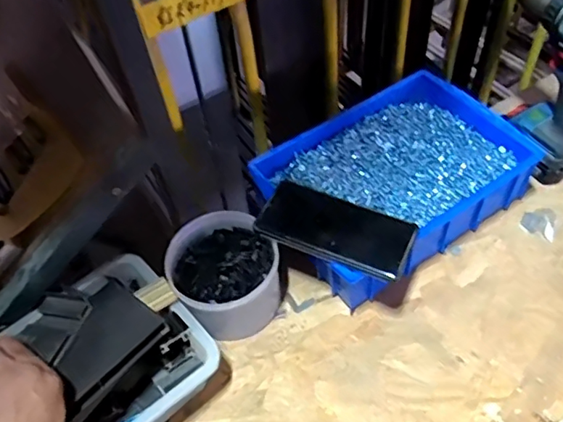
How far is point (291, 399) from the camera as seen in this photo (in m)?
0.556

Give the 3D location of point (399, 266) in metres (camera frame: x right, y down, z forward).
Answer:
(0.115, 0.054, 0.524)

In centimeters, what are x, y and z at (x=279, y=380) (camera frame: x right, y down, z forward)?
(-0.2, 17.7, 56.9)

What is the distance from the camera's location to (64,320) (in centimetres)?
52.2

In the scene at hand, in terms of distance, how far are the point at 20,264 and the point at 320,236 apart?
302 mm

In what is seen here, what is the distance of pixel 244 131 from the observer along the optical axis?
2.884 ft

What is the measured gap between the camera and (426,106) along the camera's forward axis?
0.729 meters

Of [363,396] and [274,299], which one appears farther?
[274,299]

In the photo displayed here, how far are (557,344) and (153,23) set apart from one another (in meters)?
0.559

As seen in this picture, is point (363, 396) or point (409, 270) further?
point (409, 270)

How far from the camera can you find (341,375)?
0.566 meters

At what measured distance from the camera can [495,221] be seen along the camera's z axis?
0.678 meters

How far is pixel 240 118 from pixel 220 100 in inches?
1.80

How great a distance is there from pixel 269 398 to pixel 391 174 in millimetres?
296

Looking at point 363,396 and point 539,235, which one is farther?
point 539,235

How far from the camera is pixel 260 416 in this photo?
1.801 ft

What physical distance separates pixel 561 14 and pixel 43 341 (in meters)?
0.629

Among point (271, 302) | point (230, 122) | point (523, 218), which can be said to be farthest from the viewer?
point (230, 122)

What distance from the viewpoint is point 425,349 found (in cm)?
57.9

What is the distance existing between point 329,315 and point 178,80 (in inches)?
15.11

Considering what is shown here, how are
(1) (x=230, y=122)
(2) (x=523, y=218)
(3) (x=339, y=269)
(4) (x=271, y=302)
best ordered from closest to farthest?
(3) (x=339, y=269) → (4) (x=271, y=302) → (2) (x=523, y=218) → (1) (x=230, y=122)

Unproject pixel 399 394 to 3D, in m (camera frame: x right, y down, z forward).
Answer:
(0.121, 0.187, 0.552)

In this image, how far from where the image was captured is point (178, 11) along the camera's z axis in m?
0.613
